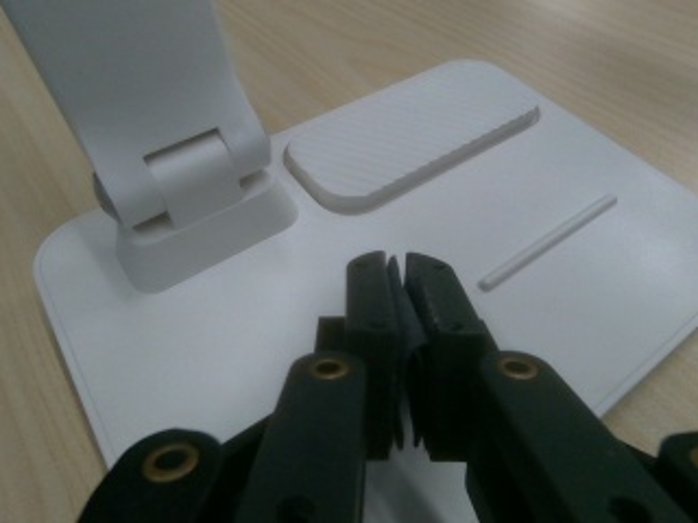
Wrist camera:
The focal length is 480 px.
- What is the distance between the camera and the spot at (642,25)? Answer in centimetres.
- 24.1 cm, roughly.
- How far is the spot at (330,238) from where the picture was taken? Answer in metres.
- Roughly 0.127 m.
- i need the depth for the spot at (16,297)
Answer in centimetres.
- That's 13.8 cm.
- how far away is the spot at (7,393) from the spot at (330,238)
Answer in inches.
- They're about 3.6 in apart.
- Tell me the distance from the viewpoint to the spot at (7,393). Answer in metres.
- 0.119 m from the camera.
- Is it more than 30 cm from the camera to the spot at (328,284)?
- No
